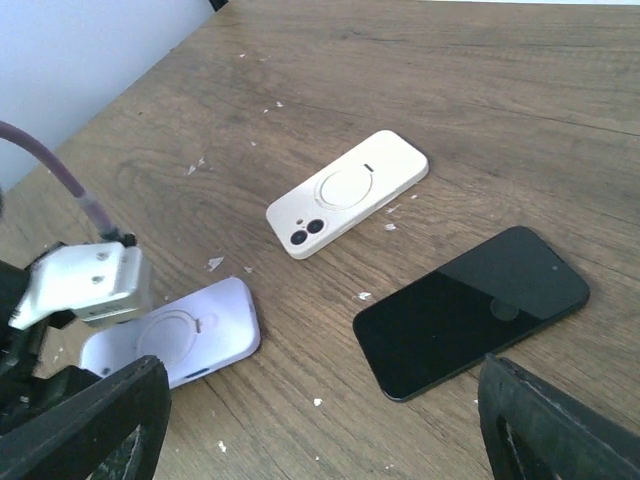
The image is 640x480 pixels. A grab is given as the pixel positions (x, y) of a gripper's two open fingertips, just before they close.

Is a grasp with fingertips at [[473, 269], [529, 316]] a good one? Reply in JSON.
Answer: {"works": false, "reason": "too_narrow"}

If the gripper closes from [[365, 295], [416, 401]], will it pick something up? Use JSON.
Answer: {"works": false, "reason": "off_balance"}

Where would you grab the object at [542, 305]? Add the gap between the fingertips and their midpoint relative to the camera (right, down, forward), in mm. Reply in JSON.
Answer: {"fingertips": [[427, 265], [502, 369]], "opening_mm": 90, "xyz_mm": [100, 50, 271]}

